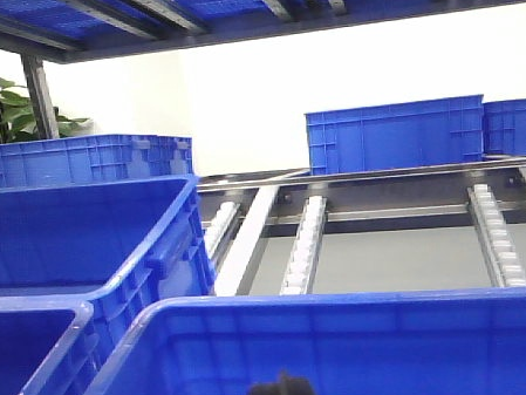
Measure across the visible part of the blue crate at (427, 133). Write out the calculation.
Actual span ~ 40.2 cm
Opposite edges: (308, 144), (482, 127)
Span in the image = sqrt((482 - 308)**2 + (144 - 127)**2) = 175 px
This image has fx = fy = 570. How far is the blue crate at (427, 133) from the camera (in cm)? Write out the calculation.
Depth = focal length * actual span / span in the image = 570 * 40.2 / 175 = 130.9 cm
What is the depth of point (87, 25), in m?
1.782
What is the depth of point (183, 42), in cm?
189.7
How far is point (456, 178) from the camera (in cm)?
103.2
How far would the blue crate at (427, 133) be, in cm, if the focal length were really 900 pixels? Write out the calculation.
Depth = focal length * actual span / span in the image = 900 * 40.2 / 175 = 206.7 cm
